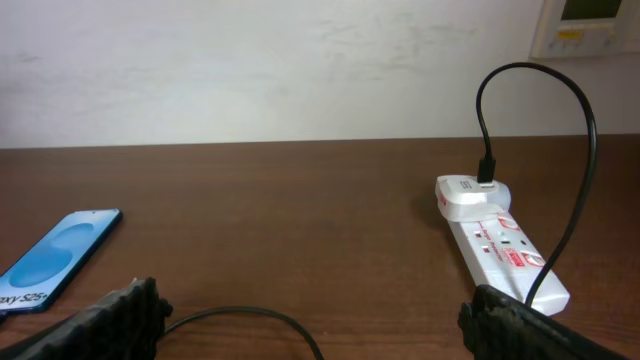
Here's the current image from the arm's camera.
To center on the black plug @ (488,171), the arm must translate right.
The fingertips would draw even with the black plug @ (488,171) after a forward move of 9.8 inches.
